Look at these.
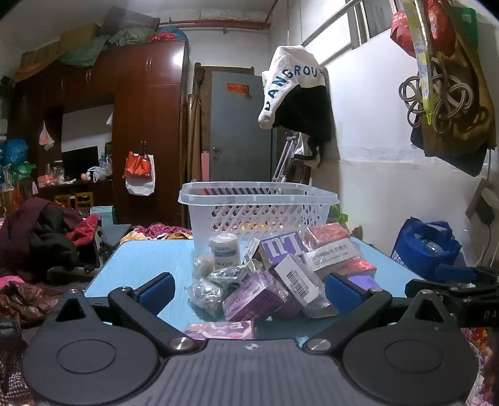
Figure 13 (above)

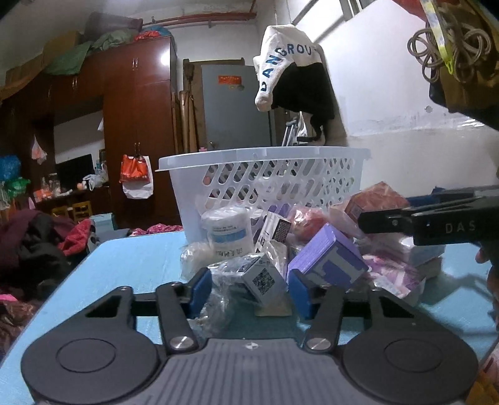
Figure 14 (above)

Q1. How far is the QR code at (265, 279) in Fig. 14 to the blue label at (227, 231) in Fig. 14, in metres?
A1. About 0.075 metres apart.

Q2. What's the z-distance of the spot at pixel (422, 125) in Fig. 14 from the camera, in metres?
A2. 0.629 metres from the camera.

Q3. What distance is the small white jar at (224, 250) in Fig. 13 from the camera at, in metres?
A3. About 0.331 metres from the camera.

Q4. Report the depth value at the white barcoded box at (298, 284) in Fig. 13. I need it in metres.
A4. Its depth is about 0.246 metres.

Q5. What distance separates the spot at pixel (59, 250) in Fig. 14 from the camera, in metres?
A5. That's 0.615 metres.

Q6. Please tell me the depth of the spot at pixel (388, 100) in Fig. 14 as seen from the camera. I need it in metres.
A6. Looks like 0.773 metres.

